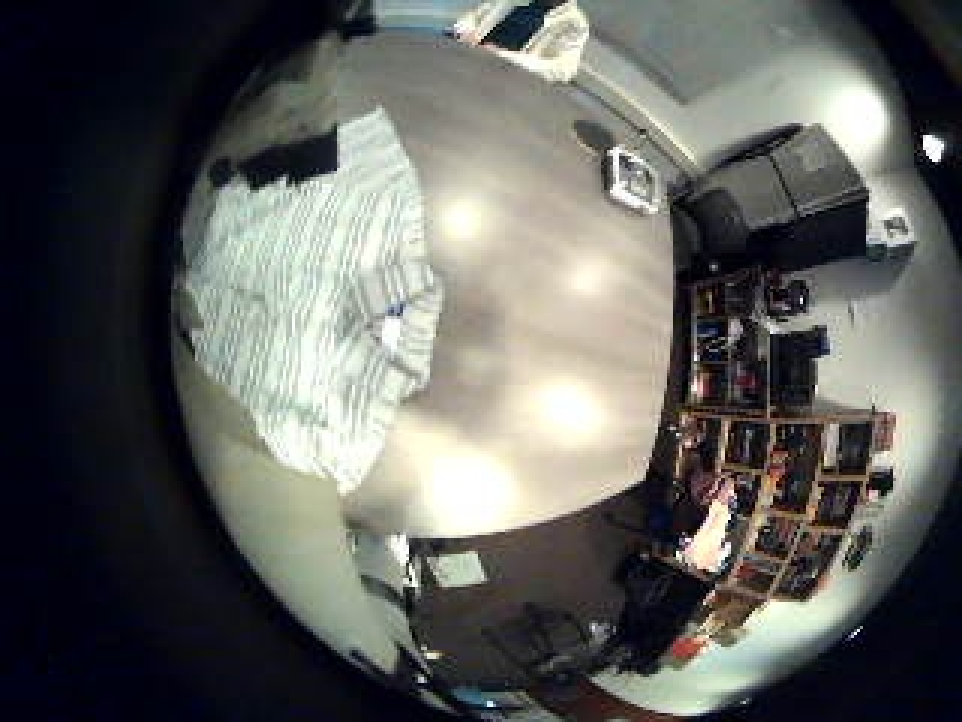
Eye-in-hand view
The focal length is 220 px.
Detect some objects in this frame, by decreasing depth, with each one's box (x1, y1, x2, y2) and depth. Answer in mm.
- wooden shelf: [688, 403, 767, 421]; 1610 mm
- white electronic device: [601, 147, 664, 214]; 516 mm

